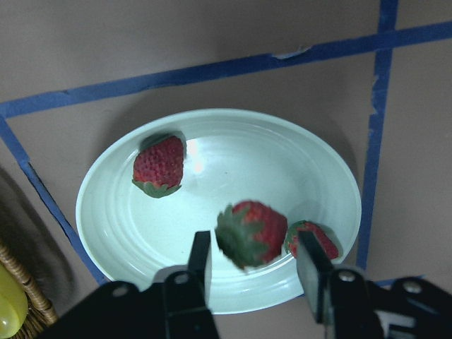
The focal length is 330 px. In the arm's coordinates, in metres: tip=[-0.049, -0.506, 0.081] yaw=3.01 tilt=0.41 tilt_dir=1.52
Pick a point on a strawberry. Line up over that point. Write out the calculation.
Strawberry: at (250, 231)
Spot straight below the gripper: (246, 161)
Gap right in the picture ≈ -0.003 m
Gap up in the picture ≈ 0.018 m (as if seen from straight overhead; perspective puts the point's pixel below the landing spot)
Picture right, in the arm's axes = (cos(yaw), sin(yaw)) = (cos(3.01), sin(3.01)) = (-0.991, 0.131)
Picture up, in the arm's axes = (-sin(yaw), cos(yaw)) = (-0.131, -0.991)
Move = gap right · picture right + gap up · picture up = -0.003 · (-0.991, 0.131) + 0.018 · (-0.131, -0.991) = (0.001, -0.018) m
Target = tip + move = (-0.049, -0.506) + (0.001, -0.018) = (-0.048, -0.524) m
Distance to move = √(0.001² + (-0.018)²) = 0.018 m
Lined up already (within 0.02 m)? 0.018 < 0.02, so yes
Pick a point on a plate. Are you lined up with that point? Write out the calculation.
Plate: at (245, 155)
Spot straight below the gripper: (246, 161)
Gap right in the picture ≈ -0.001 m
Gap up in the picture ≈ 0.006 m
Picture right, in the arm's axes = (cos(yaw), sin(yaw)) = (cos(3.01), sin(3.01)) = (-0.991, 0.131)
Picture up, in the arm's axes = (-sin(yaw), cos(yaw)) = (-0.131, -0.991)
Move = gap right · picture right + gap up · picture up = -0.001 · (-0.991, 0.131) + 0.006 · (-0.131, -0.991) = (0.000, -0.006) m
Target = tip + move = (-0.049, -0.506) + (0.000, -0.006) = (-0.049, -0.512) m
Distance to move = √(0.000² + (-0.006)²) = 0.006 m
Lined up (within 0.02 m)? 0.006 < 0.02, so yes
